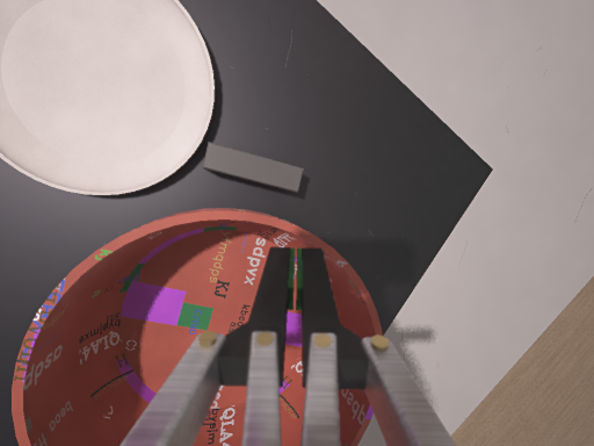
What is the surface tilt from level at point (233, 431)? 68°
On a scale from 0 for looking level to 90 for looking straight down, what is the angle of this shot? 74°
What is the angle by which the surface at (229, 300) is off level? 0°
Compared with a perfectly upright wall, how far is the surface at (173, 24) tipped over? 68°
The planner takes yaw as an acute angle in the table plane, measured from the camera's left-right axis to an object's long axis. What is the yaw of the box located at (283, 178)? 14°
